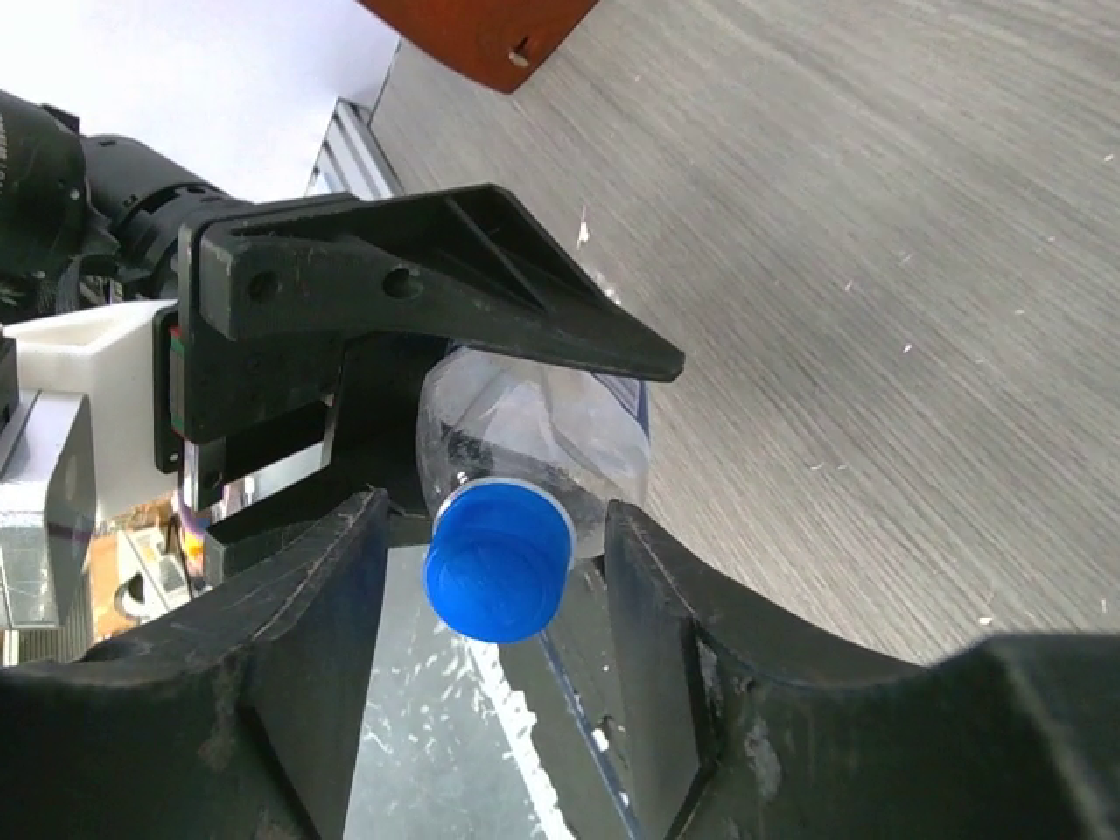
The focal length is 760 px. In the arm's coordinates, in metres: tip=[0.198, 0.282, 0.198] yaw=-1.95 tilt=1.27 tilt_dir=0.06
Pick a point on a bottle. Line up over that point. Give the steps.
Bottle: pixel (532, 429)
Going straight down, the gripper lands at: (537, 509)
Error right in the image ≈ -0.019 m
Error up in the image ≈ 0.020 m
Image right, in the arm's axes = (cos(yaw), sin(yaw)) = (cos(-1.95), sin(-1.95)) = (-0.370, -0.929)
Image up, in the arm's axes = (-sin(yaw), cos(yaw)) = (0.929, -0.370)
Move = error right × image right + error up × image up = -0.019 × (-0.370, -0.929) + 0.020 × (0.929, -0.370) = (0.026, 0.010) m
Goal = tip + move = (0.198, 0.282) + (0.026, 0.010) = (0.224, 0.292) m
Length of the move = √(0.026² + 0.010²) = 0.028 m
Lined up to begin with (within 0.02 m)? 0.028 ≥ 0.02, so no
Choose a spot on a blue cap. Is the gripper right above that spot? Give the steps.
Blue cap: pixel (501, 550)
Going straight down, the gripper lands at: (537, 509)
Error right in the image ≈ -0.003 m
Error up in the image ≈ -0.008 m
Image right, in the arm's axes = (cos(yaw), sin(yaw)) = (cos(-1.95), sin(-1.95)) = (-0.370, -0.929)
Image up, in the arm's axes = (-sin(yaw), cos(yaw)) = (0.929, -0.370)
Move = error right × image right + error up × image up = -0.003 × (-0.370, -0.929) + (-0.008) × (0.929, -0.370) = (-0.006, 0.006) m
Goal = tip + move = (0.198, 0.282) + (-0.006, 0.006) = (0.192, 0.288) m
Length of the move = √((-0.006)² + 0.006²) = 0.008 m
Lined up (within 0.02 m)? 0.008 < 0.02, so yes
